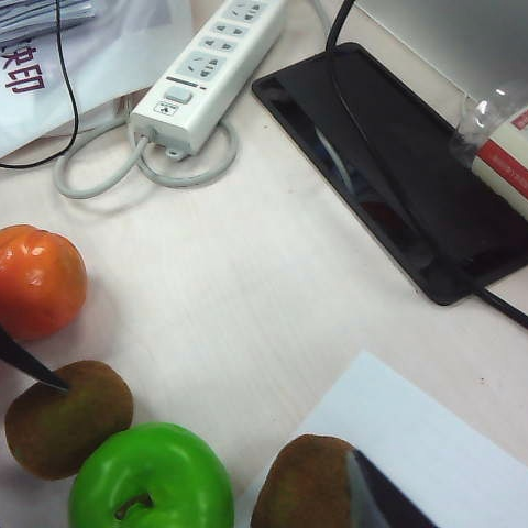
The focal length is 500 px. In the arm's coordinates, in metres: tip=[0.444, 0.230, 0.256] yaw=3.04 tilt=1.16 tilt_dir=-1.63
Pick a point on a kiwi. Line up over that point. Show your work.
Kiwi: pixel (55, 428)
Spot straight below the gripper: below the picture
Gap right in the picture ≈ -0.088 m
Gap up in the picture ≈ 0.055 m
Picture right, in the arm's axes = (cos(yaw), sin(yaw)) = (cos(3.04), sin(3.04)) = (-0.995, 0.101)
Picture up, in the arm's axes = (-sin(yaw), cos(yaw)) = (-0.101, -0.995)
Move = gap right · picture right + gap up · picture up = -0.088 · (-0.995, 0.101) + 0.055 · (-0.101, -0.995) = (0.082, -0.064) m
Goal = tip + move = (0.444, 0.230) + (0.082, -0.064) = (0.526, 0.166) m
Distance to move = √(0.082² + (-0.064)²) = 0.104 m
Lined up before moving (within 0.02 m)? 0.104 ≥ 0.02, so no
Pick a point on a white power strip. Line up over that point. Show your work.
White power strip: pixel (185, 105)
Spot straight below the gripper: below the picture
Gap right in the picture ≈ -0.025 m
Gap up in the picture ≈ 0.310 m
Picture right, in the arm's axes = (cos(yaw), sin(yaw)) = (cos(3.04), sin(3.04)) = (-0.995, 0.101)
Picture up, in the arm's axes = (-sin(yaw), cos(yaw)) = (-0.101, -0.995)
Move = gap right · picture right + gap up · picture up = -0.025 · (-0.995, 0.101) + 0.310 · (-0.101, -0.995) = (-0.006, -0.311) m
Goal = tip + move = (0.444, 0.230) + (-0.006, -0.311) = (0.438, -0.081) m
Distance to move = √((-0.006)² + (-0.311)²) = 0.311 m
Lined up before moving (within 0.02 m)? 0.311 ≥ 0.02, so no
